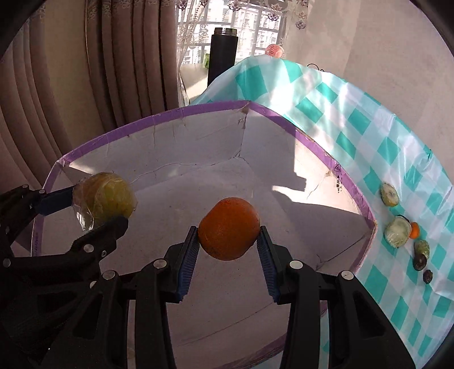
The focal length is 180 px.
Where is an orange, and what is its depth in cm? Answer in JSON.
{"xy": [229, 230], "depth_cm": 10.3}
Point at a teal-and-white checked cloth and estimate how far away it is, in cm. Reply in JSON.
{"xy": [369, 141], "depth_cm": 33.5}
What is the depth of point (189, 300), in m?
0.177
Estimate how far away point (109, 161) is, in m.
0.207
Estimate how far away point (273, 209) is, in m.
0.265
